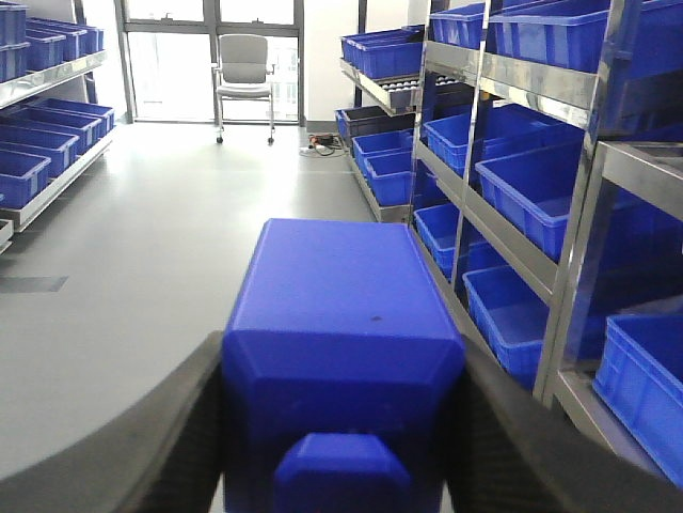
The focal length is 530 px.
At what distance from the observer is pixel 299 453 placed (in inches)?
3.50

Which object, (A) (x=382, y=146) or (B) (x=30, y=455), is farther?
(A) (x=382, y=146)

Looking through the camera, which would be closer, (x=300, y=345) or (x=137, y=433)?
(x=137, y=433)

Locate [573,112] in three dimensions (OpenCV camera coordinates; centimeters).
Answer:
(48.6, -26.5, 110.7)

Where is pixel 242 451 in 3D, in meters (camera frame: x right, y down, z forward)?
(-0.018, 0.040, 0.100)

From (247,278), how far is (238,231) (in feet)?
9.029

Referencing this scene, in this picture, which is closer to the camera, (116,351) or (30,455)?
(30,455)

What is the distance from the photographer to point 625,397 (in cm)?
101.0

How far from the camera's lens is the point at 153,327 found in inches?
77.35

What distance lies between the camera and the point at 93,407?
156.3 centimetres

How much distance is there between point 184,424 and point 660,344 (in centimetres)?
122.7

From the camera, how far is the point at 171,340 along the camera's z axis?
1.890 meters

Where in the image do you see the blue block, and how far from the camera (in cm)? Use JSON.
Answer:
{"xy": [342, 310], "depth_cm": 10.8}

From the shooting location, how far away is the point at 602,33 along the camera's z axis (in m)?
1.076

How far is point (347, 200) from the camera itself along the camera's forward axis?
3.320 metres

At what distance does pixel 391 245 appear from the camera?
158 mm

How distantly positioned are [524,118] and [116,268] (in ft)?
5.999

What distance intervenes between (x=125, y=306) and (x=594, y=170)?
1.761m
